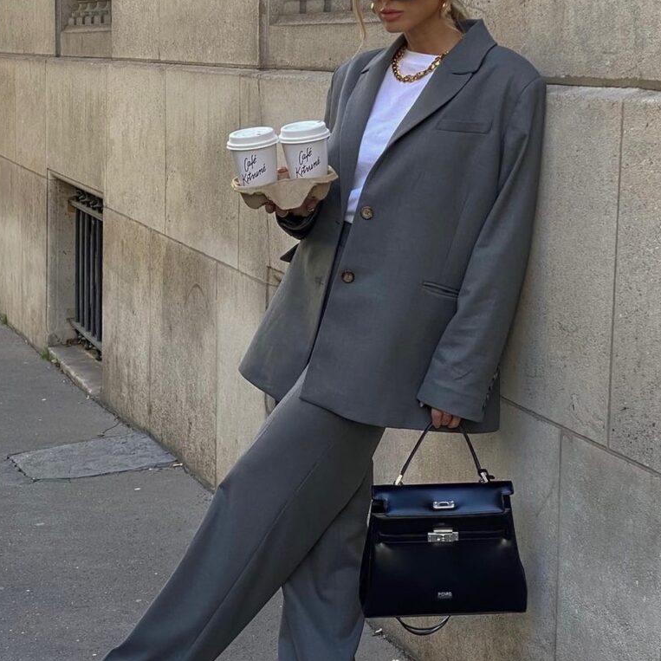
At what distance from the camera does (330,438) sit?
11.4 ft

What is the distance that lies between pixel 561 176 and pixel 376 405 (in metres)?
0.65

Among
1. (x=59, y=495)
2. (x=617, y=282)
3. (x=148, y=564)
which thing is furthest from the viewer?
(x=59, y=495)

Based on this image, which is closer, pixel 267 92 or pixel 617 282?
pixel 617 282

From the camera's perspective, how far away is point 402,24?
3.36 meters

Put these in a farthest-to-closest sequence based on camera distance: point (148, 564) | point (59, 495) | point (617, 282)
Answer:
point (59, 495)
point (148, 564)
point (617, 282)

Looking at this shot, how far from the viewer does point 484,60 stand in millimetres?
3347

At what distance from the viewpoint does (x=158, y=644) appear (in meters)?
3.48

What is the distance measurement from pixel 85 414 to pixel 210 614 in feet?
14.2

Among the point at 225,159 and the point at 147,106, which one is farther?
the point at 147,106

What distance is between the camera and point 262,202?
3312 millimetres

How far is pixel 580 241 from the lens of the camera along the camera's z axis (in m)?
3.27

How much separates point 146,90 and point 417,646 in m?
3.38

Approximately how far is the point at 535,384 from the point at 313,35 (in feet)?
6.18

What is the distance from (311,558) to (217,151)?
2591 mm

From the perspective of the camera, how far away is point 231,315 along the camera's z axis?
5801 millimetres

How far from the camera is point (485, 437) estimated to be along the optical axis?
3802mm

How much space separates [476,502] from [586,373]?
15.3 inches

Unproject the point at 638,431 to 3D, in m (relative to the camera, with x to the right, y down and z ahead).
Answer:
(0.63, 0.21, 3.11)

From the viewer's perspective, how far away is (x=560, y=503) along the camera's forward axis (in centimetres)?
346

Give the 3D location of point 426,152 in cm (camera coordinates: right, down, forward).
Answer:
(21, -39, 332)

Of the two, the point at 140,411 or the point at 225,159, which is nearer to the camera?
the point at 225,159

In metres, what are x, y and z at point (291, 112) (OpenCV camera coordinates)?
(-0.13, -0.72, 5.05)
